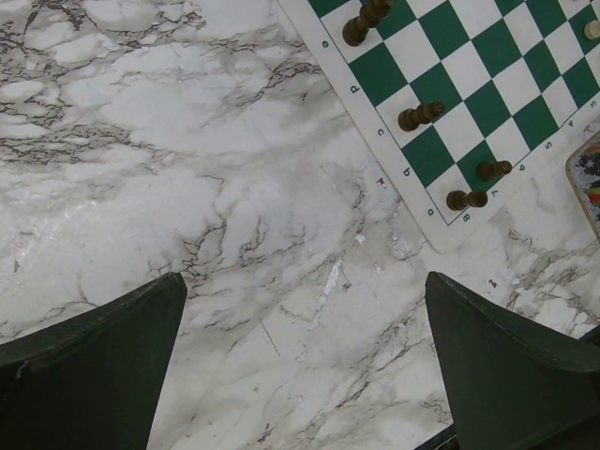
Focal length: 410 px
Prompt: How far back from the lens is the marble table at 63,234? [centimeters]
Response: 24.7 cm

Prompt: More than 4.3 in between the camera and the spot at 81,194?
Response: yes

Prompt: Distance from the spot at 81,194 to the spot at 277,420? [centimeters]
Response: 19.7 cm

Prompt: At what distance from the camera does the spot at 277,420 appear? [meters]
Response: 0.285 m

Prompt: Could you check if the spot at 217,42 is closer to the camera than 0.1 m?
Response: no

